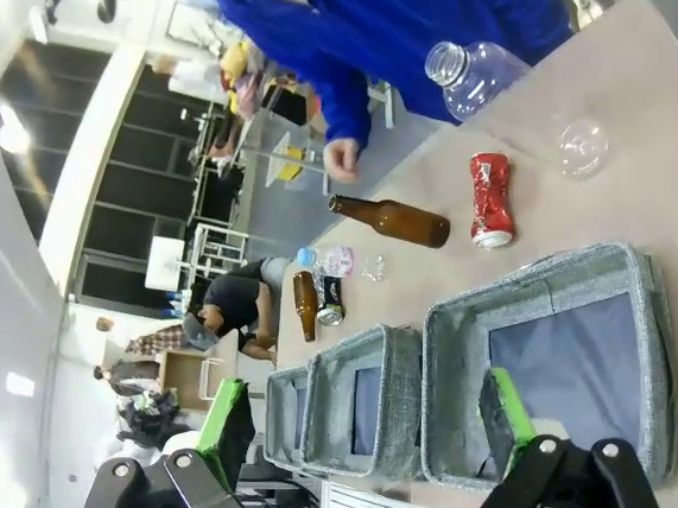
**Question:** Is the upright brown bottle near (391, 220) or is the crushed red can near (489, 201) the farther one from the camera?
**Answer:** The upright brown bottle

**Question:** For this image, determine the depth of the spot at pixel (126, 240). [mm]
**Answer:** 5396 mm

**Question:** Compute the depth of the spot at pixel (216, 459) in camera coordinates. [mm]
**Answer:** 103 mm

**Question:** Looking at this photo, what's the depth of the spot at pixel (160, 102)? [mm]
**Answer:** 5193 mm

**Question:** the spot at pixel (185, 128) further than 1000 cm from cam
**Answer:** Nope

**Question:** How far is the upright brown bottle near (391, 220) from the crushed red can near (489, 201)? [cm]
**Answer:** 15.0 cm

